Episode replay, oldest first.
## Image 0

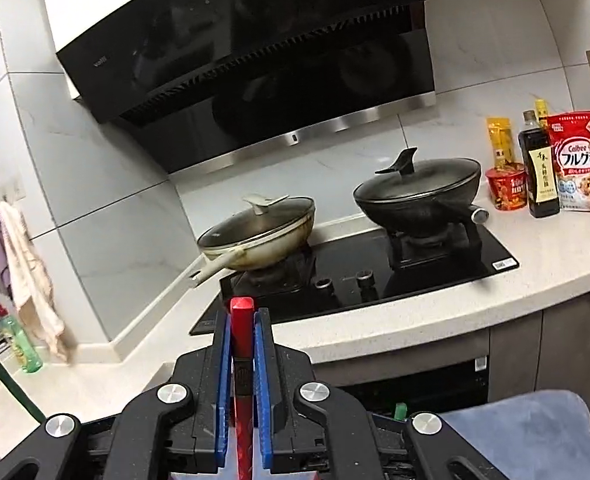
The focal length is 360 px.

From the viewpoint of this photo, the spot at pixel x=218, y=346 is 4 in away.
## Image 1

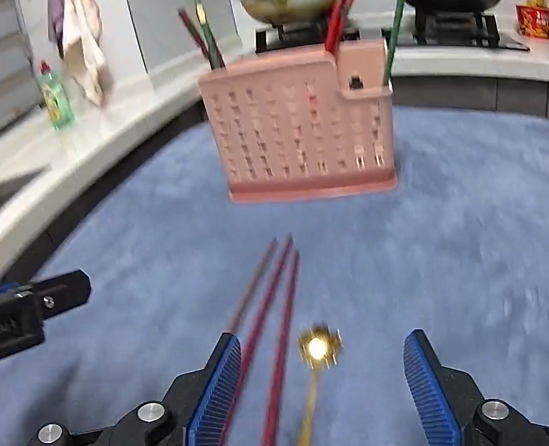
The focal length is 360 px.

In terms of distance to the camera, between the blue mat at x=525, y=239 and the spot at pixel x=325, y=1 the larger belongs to the spot at pixel x=325, y=1.
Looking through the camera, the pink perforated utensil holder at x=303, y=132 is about 13 in away.
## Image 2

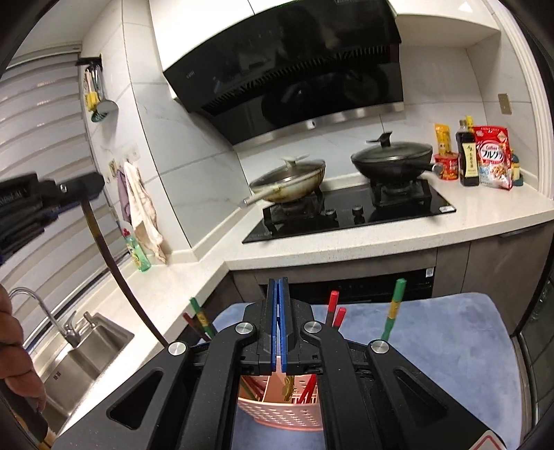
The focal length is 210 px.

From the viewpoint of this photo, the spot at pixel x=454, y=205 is 21 in away.
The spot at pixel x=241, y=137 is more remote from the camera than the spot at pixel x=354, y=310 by 23 in.
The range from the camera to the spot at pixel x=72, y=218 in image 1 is 21 in.
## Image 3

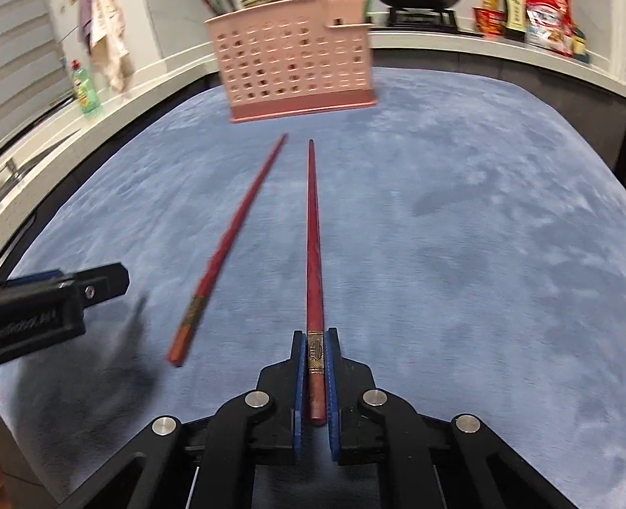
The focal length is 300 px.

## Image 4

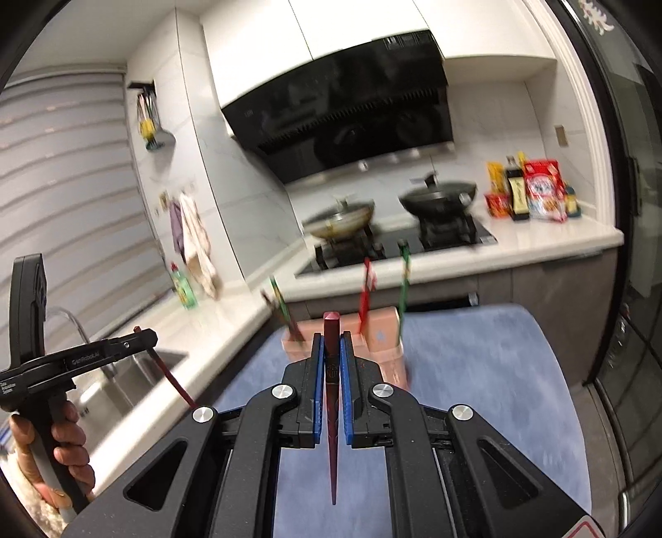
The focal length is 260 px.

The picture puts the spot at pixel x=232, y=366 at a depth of 25 in.
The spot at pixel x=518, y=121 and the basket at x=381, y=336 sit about 51 in from each other.
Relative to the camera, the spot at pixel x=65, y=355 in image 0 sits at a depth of 31 in.
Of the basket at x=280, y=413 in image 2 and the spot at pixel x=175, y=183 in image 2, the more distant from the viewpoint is the spot at pixel x=175, y=183 in image 2.
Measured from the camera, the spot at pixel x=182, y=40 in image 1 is 38 in away.
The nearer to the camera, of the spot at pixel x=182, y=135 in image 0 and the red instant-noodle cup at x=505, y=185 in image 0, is the red instant-noodle cup at x=505, y=185 in image 0.
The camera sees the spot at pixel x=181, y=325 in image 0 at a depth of 35 in.
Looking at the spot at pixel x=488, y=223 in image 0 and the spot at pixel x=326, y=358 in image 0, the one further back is the spot at pixel x=488, y=223 in image 0.
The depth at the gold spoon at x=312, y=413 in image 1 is 8 in.
